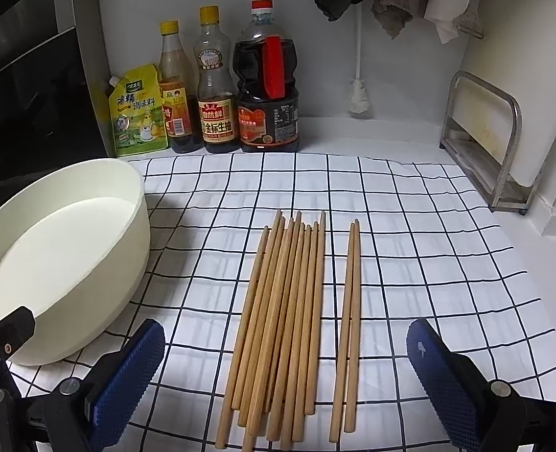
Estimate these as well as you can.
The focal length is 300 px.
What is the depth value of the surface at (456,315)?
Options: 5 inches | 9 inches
9 inches
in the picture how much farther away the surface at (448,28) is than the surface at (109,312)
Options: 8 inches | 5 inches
5 inches
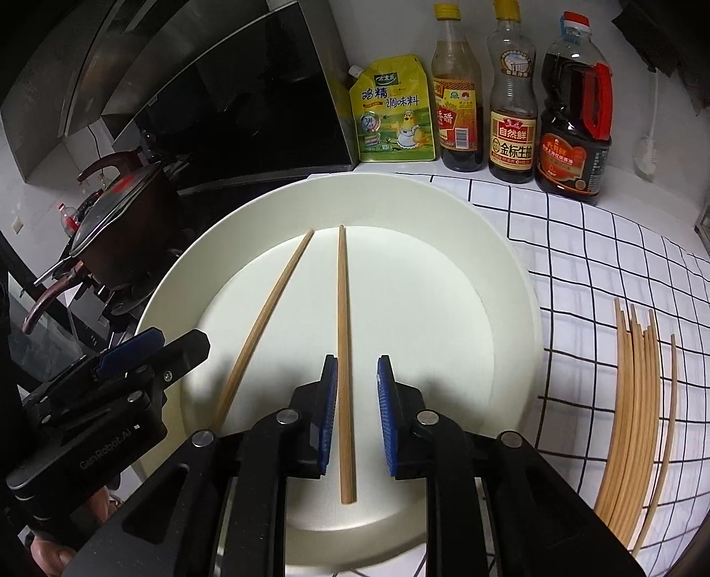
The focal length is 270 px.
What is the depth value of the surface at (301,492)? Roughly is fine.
5 inches.
